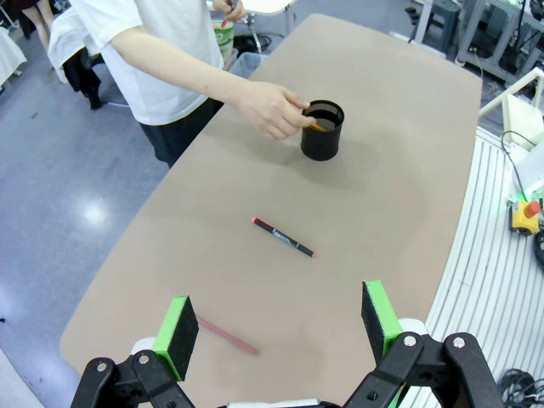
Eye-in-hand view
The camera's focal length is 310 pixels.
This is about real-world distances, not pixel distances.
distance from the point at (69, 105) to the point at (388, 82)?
2581 millimeters.
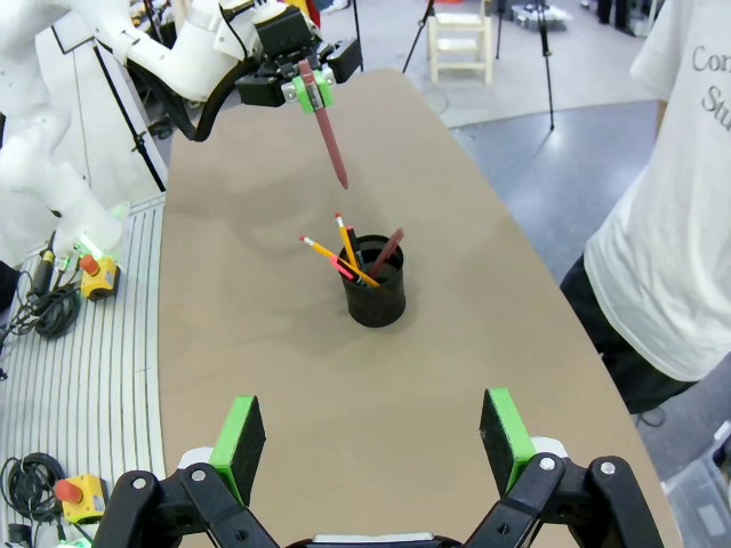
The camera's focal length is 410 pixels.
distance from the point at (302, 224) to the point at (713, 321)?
678 millimeters.
